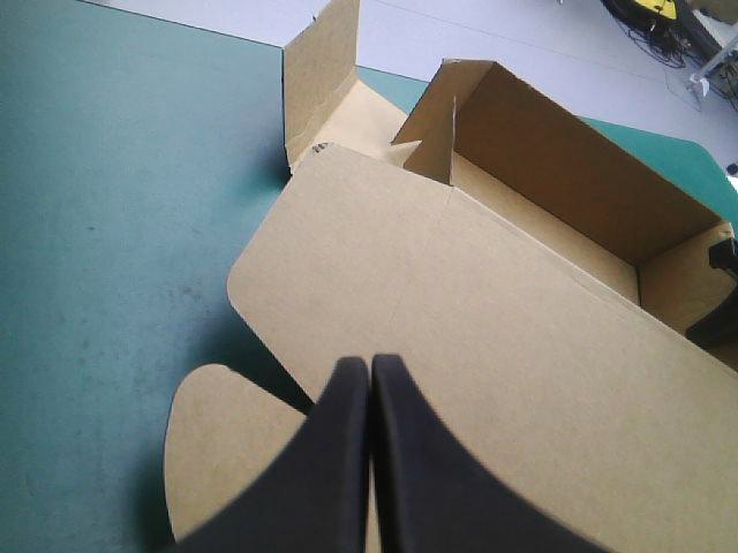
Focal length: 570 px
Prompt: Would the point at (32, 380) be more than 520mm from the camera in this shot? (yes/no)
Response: no

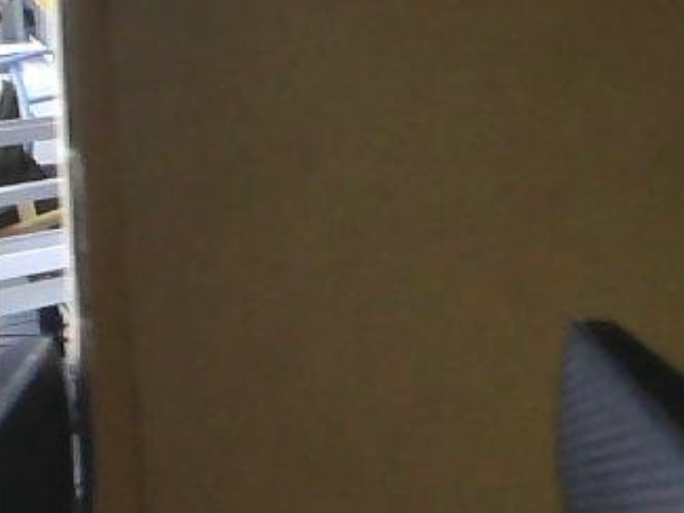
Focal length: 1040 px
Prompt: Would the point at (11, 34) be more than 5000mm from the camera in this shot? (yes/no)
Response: no

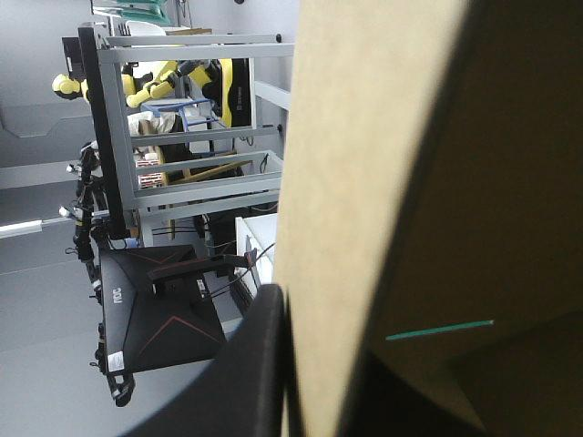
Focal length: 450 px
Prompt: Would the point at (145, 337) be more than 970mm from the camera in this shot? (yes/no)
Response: yes

